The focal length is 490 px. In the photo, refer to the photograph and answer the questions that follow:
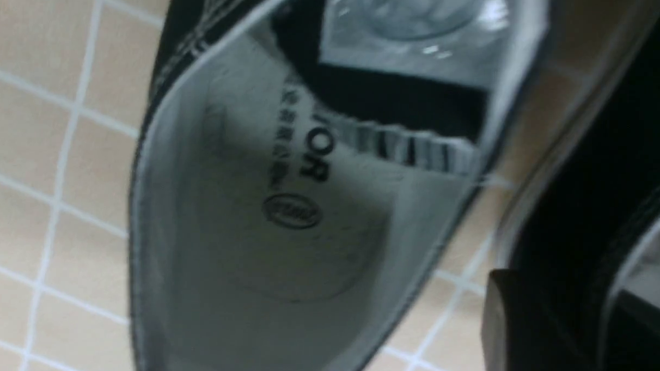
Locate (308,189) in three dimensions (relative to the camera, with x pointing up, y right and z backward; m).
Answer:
(-0.001, -0.006, -0.144)

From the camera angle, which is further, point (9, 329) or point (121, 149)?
point (9, 329)

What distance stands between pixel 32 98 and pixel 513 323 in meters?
0.168

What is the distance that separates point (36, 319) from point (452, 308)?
171mm

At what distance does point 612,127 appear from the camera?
135mm

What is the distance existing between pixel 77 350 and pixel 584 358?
0.656 ft

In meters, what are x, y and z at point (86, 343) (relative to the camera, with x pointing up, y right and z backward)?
(-0.067, -0.103, -0.211)

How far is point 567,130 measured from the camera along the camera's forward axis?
14.7cm

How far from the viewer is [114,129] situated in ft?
0.565

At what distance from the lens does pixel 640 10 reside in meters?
0.135

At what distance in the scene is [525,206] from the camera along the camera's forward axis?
158 millimetres

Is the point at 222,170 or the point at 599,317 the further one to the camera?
the point at 222,170

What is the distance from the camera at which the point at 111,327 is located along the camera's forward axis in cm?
20.6

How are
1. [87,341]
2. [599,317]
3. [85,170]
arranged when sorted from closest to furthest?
[599,317] → [85,170] → [87,341]

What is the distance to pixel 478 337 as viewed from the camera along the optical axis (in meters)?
0.185

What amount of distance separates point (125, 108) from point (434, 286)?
12.5 centimetres

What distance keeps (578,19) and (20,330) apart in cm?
24.1

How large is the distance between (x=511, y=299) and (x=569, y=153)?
0.066 meters

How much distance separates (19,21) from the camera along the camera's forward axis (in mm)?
164

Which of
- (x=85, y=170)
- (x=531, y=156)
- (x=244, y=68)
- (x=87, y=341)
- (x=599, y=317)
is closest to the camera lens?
(x=599, y=317)

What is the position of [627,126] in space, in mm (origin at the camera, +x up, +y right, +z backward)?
(16, 80, -133)

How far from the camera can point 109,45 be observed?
162 millimetres

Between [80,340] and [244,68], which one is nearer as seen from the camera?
[244,68]
